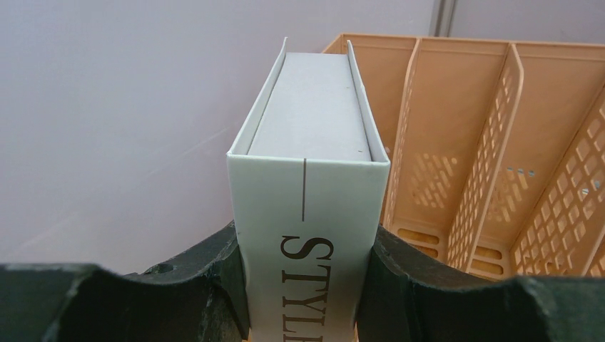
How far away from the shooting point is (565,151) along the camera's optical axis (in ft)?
1.040

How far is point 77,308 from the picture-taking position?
1.29 inches

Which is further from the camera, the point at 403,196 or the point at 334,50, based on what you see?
the point at 403,196

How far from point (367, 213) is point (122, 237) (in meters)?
0.209

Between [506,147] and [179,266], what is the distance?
369 mm

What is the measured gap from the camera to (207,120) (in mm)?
253

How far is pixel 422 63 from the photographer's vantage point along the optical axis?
31.3cm

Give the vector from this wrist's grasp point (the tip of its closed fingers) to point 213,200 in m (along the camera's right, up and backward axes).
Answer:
(-0.086, -0.007, -0.137)

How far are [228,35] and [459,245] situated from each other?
31.7cm

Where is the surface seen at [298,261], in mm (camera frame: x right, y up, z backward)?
(-3, -29, -101)

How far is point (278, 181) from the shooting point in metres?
0.084

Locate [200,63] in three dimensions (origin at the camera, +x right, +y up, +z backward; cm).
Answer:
(-8.1, 8.3, -23.0)

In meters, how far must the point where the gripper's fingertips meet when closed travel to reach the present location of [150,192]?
0.144

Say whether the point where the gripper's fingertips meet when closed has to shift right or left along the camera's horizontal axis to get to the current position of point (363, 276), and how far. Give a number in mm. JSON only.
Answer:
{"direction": "right", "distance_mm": 20}

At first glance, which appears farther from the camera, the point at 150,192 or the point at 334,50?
the point at 334,50

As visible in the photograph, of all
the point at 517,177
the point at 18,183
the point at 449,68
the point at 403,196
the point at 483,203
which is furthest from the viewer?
the point at 403,196

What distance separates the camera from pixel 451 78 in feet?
1.025

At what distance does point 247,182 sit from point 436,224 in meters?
0.416

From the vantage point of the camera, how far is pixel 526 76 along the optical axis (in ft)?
0.946

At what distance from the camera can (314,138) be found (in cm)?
9.5

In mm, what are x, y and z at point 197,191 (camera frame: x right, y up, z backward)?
(-97, -15, -268)

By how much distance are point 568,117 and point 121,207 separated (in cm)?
40.3

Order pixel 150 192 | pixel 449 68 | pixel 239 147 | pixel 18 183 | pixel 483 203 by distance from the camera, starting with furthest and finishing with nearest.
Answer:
pixel 449 68 > pixel 483 203 > pixel 150 192 > pixel 18 183 > pixel 239 147

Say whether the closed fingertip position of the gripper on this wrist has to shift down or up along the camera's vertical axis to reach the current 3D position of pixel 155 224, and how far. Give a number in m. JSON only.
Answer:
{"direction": "down", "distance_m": 0.022}

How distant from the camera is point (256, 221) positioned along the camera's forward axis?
9.2 cm

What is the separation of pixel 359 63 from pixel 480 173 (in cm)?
17.1

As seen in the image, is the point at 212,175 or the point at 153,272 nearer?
the point at 153,272
